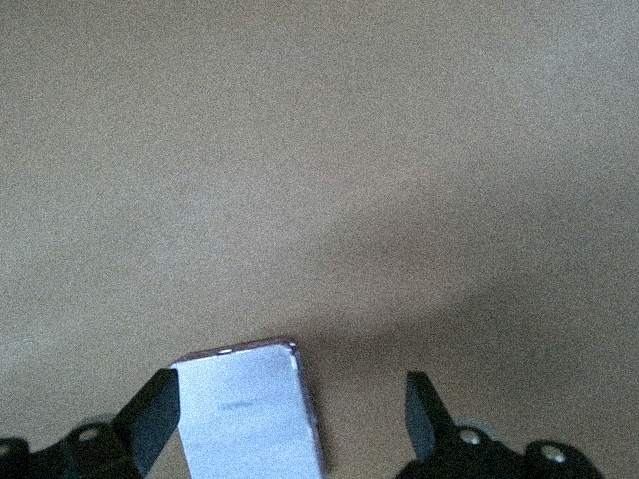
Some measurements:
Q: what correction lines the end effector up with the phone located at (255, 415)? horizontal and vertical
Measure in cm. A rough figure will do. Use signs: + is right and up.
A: [-3, -4]
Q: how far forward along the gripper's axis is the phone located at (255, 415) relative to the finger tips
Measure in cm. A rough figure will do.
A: 4
